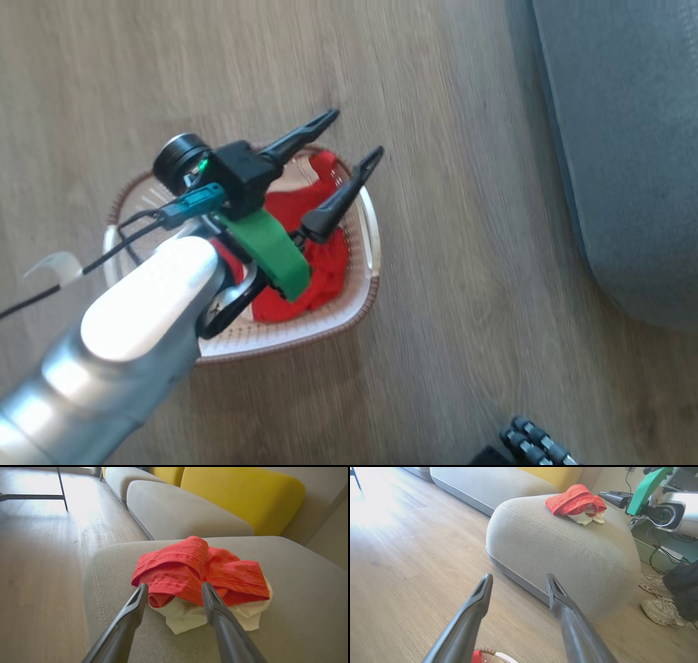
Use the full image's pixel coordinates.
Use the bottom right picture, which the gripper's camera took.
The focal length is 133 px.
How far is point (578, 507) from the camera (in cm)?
40.9
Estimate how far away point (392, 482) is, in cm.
112.4
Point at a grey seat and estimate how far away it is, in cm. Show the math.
Pixel: (556, 545)
Edges: (491, 517), (639, 581)
Size in pixels = √((639 - 491)² + (581 - 517)²) = 161 px
Physical size ≈ 54.2 cm
Depth = focal length · physical size / size in pixels = 133 · 54.2 / 161 = 44.8 cm
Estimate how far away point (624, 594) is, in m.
0.385
